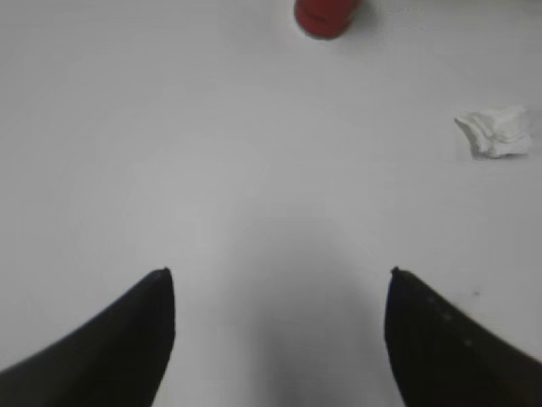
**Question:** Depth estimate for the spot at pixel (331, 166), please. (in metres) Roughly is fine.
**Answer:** Close to 0.35 metres.

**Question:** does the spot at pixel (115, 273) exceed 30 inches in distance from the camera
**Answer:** No.

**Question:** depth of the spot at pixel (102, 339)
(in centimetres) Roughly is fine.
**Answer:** The depth is 8 centimetres.

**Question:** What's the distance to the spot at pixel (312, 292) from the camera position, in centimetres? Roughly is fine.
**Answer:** Approximately 33 centimetres.

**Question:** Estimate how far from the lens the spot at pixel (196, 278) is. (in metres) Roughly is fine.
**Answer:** 0.32 metres or so.

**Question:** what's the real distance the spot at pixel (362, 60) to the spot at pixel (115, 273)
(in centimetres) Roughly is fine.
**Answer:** Roughly 27 centimetres.

